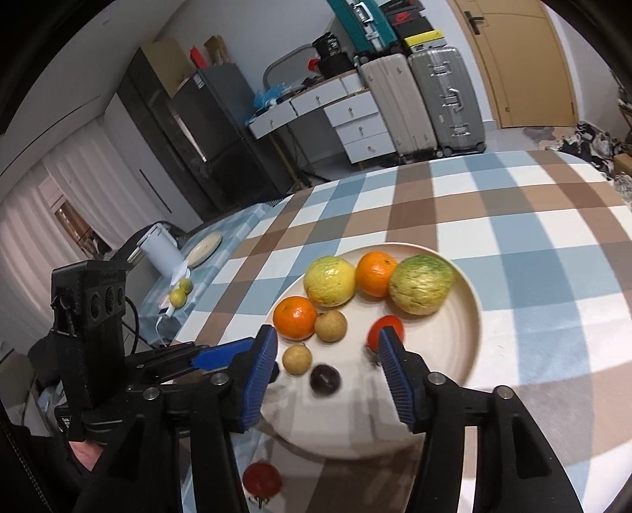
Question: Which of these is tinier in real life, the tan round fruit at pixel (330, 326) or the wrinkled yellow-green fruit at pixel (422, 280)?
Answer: tan round fruit

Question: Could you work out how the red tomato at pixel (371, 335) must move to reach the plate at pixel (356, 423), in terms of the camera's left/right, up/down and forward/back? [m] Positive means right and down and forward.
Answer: (-0.012, +0.064, -0.023)

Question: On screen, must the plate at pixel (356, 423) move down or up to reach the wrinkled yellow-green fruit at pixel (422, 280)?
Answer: up

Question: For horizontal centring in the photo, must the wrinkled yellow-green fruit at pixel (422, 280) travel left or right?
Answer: left

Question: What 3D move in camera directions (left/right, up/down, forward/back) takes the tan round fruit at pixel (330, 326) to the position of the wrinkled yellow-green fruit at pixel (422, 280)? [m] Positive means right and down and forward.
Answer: (+0.068, -0.041, -0.035)

